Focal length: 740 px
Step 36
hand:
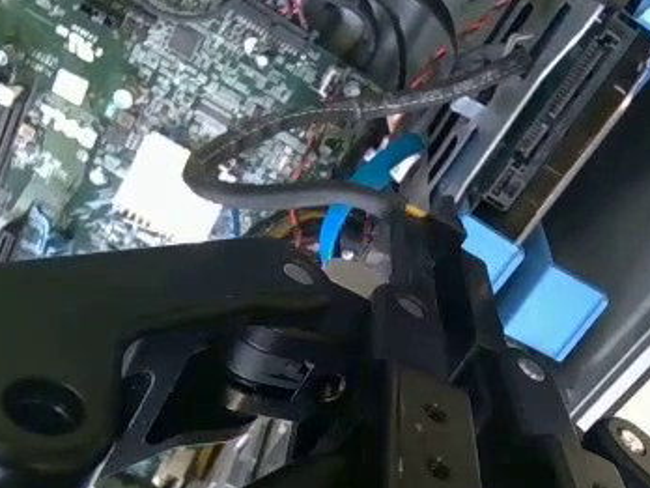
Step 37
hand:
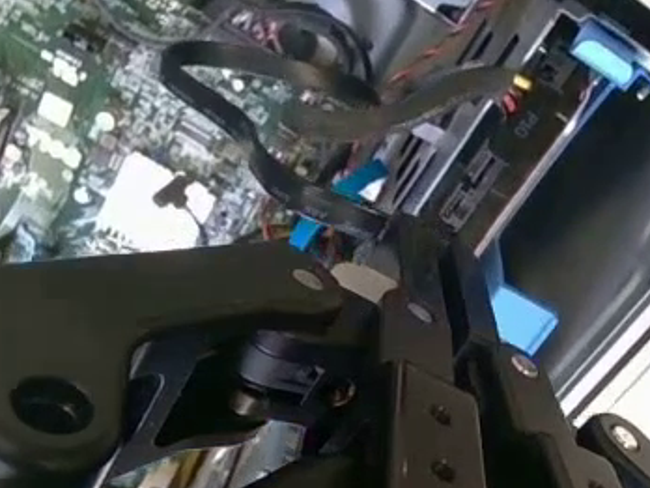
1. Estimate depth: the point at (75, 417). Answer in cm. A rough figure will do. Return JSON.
{"estimate_cm": 7}
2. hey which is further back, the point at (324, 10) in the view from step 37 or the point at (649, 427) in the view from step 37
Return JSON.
{"estimate": "point at (649, 427) in the view from step 37"}
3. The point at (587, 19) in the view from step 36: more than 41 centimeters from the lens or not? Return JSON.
{"estimate": false}
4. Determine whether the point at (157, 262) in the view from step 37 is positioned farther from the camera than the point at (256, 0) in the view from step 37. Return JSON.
{"estimate": false}
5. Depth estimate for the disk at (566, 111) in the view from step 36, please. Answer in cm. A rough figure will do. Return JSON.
{"estimate_cm": 19}
